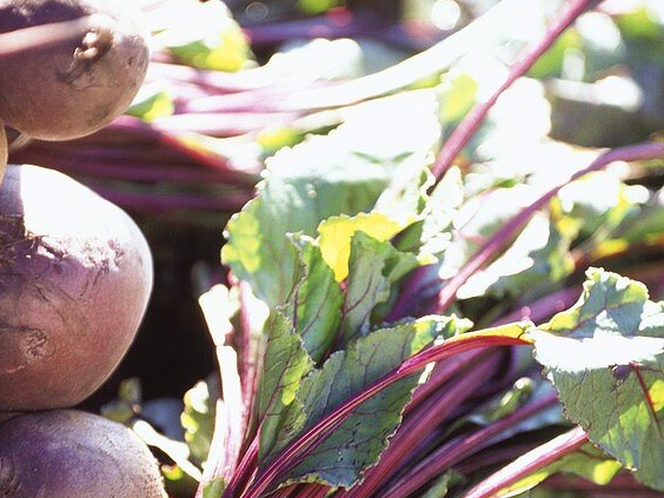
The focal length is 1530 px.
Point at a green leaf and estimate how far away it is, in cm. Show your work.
Position in the image: (327, 188)
Edges: (228, 266), (433, 98)
Size in pixels = √((433 − 228)² + (266 − 98)²) = 265 px
Actual size ≈ 8.9 cm
Depth = focal length × actual size ÷ size in pixels = 1530 × 8.9 ÷ 265 = 51.4 cm
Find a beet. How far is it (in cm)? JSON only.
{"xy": [28, 297], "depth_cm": 43.1}
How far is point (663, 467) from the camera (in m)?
0.45
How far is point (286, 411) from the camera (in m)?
0.46
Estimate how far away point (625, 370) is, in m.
0.45
